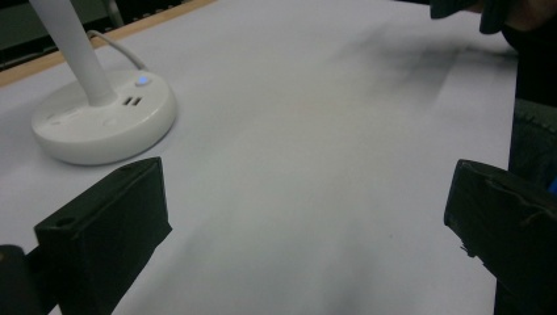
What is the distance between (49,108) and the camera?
9.77 inches

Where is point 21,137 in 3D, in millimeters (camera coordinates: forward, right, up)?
(267, -243, 20)

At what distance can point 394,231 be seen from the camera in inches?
7.53

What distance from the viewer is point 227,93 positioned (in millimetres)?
316

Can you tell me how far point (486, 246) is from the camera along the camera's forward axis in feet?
0.243

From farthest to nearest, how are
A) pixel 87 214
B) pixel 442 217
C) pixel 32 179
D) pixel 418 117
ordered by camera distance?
pixel 418 117
pixel 32 179
pixel 442 217
pixel 87 214

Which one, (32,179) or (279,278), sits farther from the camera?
(32,179)

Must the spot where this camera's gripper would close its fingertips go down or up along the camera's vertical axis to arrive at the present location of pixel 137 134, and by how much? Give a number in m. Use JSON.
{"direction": "up", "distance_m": 0.027}

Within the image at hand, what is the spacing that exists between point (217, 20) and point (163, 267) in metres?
0.427

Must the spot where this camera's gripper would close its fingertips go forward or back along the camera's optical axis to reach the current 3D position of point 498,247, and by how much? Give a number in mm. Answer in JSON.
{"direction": "back", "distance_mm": 43}

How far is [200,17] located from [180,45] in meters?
0.113

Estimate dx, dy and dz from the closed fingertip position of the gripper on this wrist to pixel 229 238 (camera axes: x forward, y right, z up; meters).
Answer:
(0.076, -0.042, -0.046)

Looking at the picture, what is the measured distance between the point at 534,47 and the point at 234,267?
0.414 metres

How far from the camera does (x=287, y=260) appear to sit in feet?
0.584

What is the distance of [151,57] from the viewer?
1.259 feet

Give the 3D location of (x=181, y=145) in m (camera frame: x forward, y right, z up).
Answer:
(0.256, -0.087, 0.011)

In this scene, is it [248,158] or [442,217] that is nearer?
[442,217]

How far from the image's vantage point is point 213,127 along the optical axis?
272 mm

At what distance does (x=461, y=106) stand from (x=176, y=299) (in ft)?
1.011

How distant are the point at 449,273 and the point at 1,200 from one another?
31.8 cm

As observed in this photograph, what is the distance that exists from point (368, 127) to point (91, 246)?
0.248 metres

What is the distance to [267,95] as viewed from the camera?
1.023 ft

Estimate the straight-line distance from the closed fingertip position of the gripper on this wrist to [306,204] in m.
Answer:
0.099

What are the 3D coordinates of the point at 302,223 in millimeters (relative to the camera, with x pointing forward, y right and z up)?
(197, 17, -45)

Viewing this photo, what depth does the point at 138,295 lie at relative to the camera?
164 mm

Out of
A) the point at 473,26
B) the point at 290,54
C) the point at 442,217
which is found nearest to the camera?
the point at 442,217

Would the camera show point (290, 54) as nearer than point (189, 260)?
No
